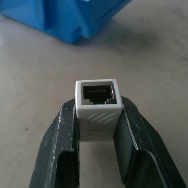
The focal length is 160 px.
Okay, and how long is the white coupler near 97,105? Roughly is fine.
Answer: 33 mm
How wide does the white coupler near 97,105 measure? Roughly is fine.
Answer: 21 mm
